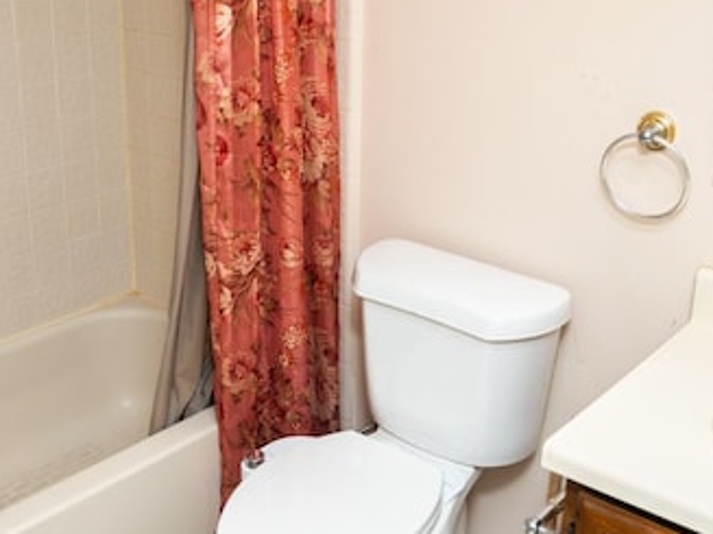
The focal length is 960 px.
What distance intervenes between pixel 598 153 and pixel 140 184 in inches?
55.6

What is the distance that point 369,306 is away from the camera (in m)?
1.98

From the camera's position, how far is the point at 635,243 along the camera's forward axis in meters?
1.82

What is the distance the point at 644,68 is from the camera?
67.3 inches

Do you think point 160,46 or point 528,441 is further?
point 160,46

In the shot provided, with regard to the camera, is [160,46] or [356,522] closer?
[356,522]

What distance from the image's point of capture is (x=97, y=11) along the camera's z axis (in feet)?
8.29

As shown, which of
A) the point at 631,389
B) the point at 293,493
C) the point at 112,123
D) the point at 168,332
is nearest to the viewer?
the point at 631,389

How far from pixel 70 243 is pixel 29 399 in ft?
1.44

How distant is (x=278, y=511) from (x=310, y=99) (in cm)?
85

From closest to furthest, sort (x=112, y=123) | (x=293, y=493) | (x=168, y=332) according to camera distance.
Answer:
1. (x=293, y=493)
2. (x=168, y=332)
3. (x=112, y=123)

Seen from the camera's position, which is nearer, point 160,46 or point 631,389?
point 631,389

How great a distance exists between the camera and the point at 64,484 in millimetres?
1949

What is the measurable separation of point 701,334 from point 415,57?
0.79 meters

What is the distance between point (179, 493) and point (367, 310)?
599 millimetres

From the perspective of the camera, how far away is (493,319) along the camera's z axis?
1795 millimetres

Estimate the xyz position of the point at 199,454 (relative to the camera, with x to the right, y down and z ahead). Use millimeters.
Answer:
(-348, 413, 2144)

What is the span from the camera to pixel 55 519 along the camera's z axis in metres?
1.89

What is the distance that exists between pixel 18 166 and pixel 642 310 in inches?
62.2

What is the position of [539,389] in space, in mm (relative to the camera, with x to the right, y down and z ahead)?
(358, 237, 1928)

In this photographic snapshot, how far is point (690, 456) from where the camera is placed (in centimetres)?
135

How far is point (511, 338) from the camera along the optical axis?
1.80 m

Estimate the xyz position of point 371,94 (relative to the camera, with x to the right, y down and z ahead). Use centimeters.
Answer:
(3, -38, 212)
